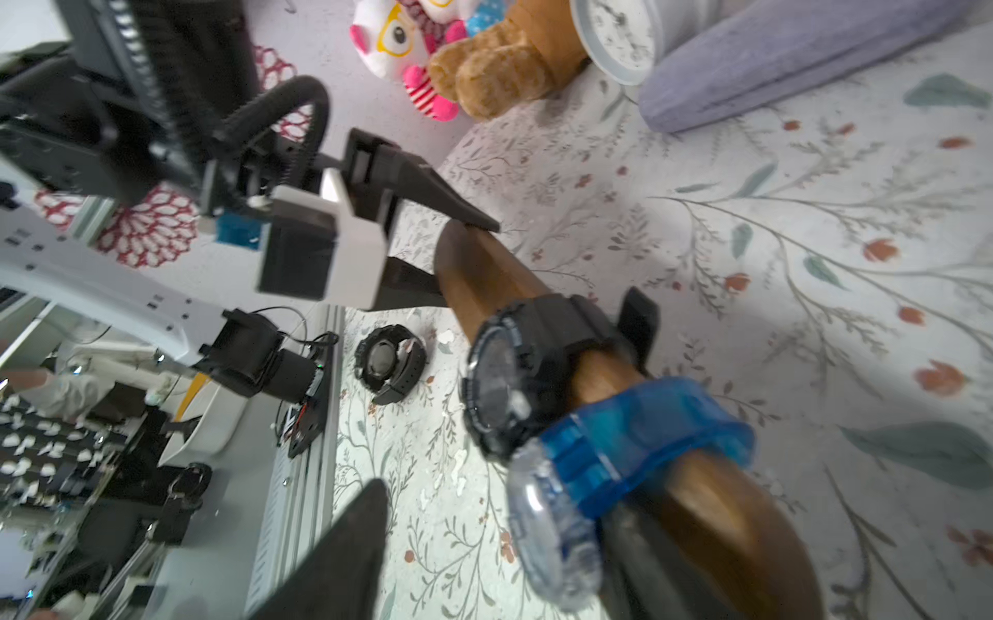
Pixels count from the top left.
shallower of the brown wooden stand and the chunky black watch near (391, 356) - The brown wooden stand
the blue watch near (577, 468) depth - 8.0 centimeters
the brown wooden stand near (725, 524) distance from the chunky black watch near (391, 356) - 34.9 centimeters
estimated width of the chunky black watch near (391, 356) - 7.1 centimeters
